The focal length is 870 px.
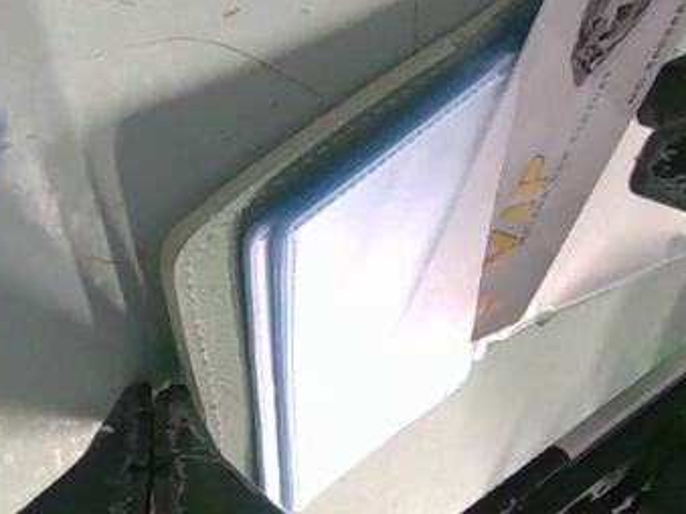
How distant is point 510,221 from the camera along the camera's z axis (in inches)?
7.01

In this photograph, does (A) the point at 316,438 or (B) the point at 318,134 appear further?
(A) the point at 316,438

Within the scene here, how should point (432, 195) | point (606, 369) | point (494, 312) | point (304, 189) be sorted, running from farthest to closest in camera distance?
1. point (606, 369)
2. point (494, 312)
3. point (432, 195)
4. point (304, 189)

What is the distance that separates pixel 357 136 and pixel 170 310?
0.126ft

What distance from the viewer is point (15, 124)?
0.319ft

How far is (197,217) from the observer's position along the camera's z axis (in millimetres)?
122

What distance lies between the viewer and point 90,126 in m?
0.105

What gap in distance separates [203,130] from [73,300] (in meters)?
0.030

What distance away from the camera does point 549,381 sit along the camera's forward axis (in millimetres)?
288

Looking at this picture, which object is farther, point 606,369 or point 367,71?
point 606,369

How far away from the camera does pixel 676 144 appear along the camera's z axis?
16.5 cm

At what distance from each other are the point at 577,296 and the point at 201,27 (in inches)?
5.98

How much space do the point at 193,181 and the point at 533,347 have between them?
15.9cm

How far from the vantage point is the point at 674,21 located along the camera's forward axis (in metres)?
0.174

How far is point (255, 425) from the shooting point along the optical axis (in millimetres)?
154

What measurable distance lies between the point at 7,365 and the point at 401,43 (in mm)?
77

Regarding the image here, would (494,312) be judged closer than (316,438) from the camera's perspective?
No

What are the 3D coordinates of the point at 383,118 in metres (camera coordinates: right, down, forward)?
(0.005, -0.021, 0.137)

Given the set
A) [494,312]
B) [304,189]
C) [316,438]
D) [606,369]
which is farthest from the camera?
[606,369]

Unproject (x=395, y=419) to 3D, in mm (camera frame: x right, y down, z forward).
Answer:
(11, 36, 196)

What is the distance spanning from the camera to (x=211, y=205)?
12.3cm

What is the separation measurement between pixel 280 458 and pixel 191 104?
0.251ft

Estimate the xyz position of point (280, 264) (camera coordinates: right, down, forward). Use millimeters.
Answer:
(-10, 1, 130)
